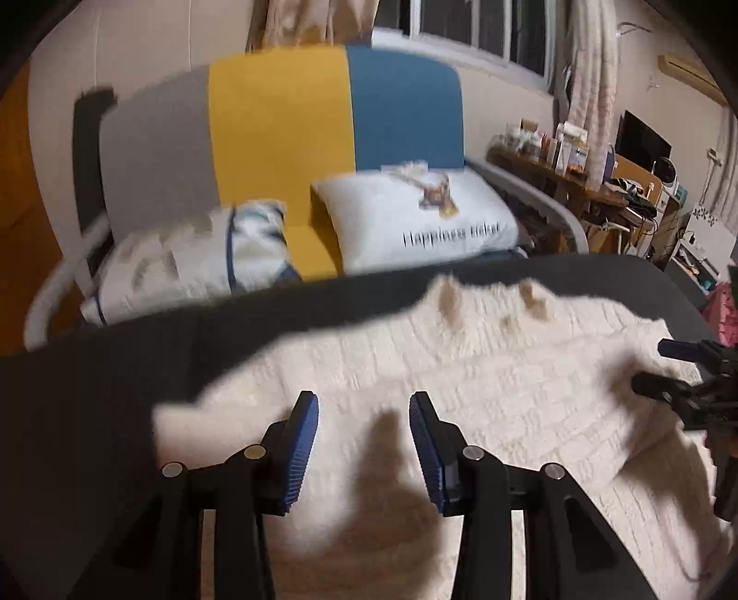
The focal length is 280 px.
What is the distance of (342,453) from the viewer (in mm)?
127

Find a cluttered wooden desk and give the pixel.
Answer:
(606, 196)

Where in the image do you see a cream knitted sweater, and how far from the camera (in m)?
(485, 406), 0.146 m

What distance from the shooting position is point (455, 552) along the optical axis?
93mm

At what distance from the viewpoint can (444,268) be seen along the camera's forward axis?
0.291 meters

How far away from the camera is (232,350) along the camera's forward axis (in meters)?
0.208

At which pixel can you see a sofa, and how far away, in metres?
[322, 129], 0.615 metres

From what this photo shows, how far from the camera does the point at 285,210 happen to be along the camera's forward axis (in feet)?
2.309

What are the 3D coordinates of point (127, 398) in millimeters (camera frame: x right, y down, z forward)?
(-192, 62, 166)

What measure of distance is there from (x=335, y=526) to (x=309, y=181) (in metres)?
0.763

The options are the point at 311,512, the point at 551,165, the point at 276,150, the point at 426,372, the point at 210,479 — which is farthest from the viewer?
the point at 551,165

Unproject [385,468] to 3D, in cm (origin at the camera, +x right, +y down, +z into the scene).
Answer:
(1.1, 7.0, 12.3)

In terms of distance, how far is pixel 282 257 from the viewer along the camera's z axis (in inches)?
20.40

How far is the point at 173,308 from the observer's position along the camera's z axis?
247 millimetres

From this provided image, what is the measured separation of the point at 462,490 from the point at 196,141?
830 mm

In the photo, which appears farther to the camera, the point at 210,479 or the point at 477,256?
the point at 477,256

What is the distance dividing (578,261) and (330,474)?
447 mm

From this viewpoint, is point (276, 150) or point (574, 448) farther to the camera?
point (276, 150)

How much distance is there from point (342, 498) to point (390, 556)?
3.6 cm

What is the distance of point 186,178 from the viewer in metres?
0.573

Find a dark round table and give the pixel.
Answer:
[92, 393]
